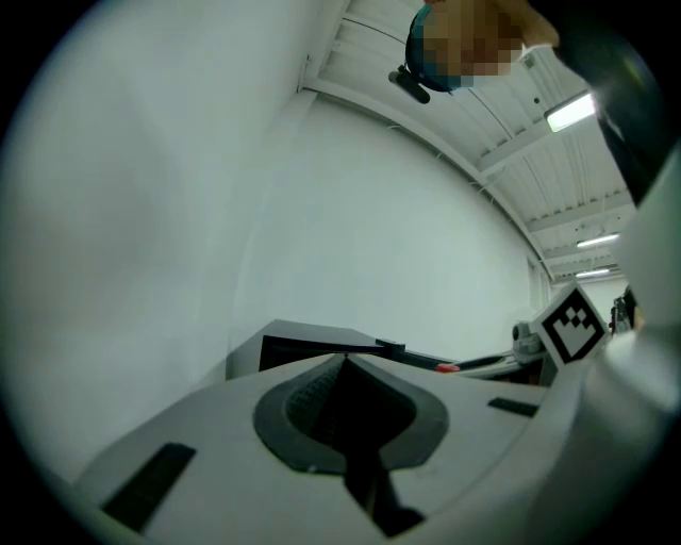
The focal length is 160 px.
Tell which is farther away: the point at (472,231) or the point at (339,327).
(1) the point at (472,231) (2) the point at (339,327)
(1) the point at (472,231)

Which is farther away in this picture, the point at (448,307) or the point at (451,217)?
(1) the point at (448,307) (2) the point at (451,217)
(2) the point at (451,217)

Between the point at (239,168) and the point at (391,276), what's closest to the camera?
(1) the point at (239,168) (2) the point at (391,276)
(1) the point at (239,168)

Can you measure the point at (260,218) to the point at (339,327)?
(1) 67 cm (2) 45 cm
(1) 67 cm

